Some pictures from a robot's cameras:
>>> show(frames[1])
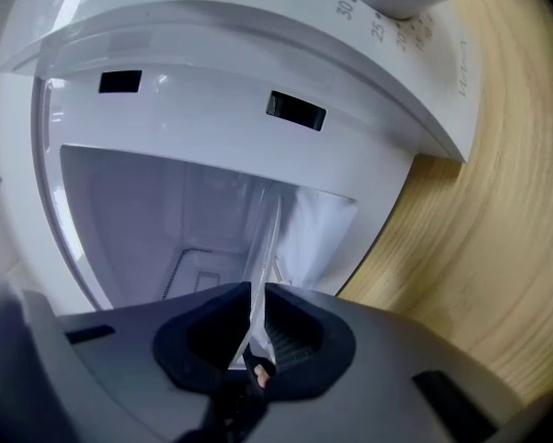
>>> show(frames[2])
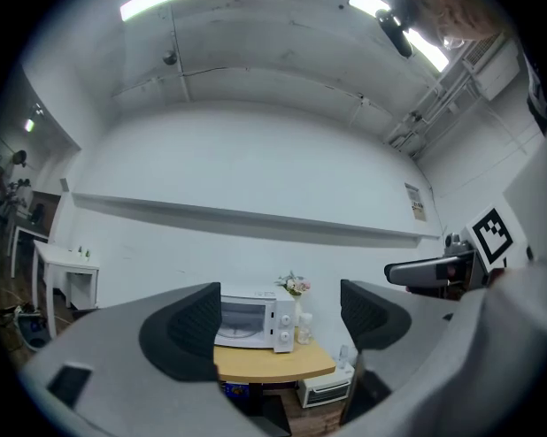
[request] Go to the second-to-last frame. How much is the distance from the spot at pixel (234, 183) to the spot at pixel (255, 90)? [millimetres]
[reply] ~289 mm.
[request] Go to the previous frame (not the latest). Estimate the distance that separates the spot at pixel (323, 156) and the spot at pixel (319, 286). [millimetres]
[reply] ~98 mm.
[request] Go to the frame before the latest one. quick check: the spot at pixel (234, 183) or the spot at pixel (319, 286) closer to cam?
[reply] The spot at pixel (319, 286).
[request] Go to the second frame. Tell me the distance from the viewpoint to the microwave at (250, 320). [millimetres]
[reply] ~645 mm.
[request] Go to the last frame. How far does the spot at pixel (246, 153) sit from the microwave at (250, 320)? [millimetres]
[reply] ~1285 mm.
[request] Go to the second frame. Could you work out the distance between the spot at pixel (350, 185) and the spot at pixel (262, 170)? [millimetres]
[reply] ~865 mm.
